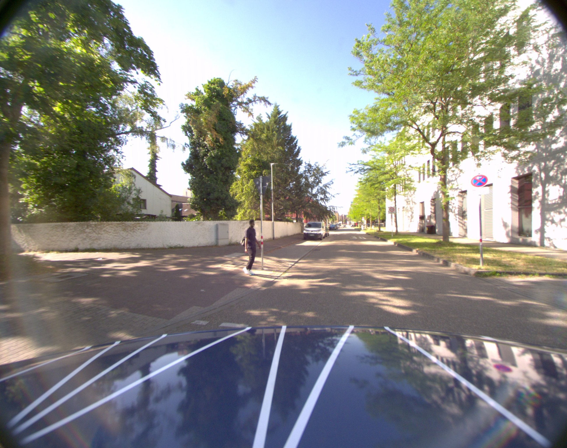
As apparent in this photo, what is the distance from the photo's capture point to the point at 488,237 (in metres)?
15.2

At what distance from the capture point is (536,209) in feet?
36.2

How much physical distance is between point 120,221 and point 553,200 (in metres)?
22.9

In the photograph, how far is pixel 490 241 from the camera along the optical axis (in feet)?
49.1

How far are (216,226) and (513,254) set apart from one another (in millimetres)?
15922

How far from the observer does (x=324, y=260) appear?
9723 mm

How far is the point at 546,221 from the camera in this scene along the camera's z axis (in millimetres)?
10496

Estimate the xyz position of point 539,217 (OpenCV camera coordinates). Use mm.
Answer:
(13940, -478, 10880)

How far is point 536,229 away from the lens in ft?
36.4

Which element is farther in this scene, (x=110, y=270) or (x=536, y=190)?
(x=536, y=190)

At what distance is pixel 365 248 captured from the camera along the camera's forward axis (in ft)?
43.5

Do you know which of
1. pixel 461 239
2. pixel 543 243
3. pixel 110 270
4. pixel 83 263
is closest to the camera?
pixel 110 270

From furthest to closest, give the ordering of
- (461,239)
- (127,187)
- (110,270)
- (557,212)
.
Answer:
(127,187), (461,239), (557,212), (110,270)

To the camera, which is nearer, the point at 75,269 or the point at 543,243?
the point at 75,269

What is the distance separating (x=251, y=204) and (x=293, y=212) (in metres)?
6.46

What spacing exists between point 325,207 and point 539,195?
66.1 feet

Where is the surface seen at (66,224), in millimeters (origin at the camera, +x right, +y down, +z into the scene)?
(-13778, -128, 12586)

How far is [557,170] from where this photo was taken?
32.5 feet

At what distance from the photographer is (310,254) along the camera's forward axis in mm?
11667

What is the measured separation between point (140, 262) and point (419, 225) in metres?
32.2

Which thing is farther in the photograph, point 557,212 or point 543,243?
point 543,243

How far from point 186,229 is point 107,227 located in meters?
3.80

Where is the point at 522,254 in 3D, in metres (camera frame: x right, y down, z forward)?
(11.44, 1.34, 9.58)
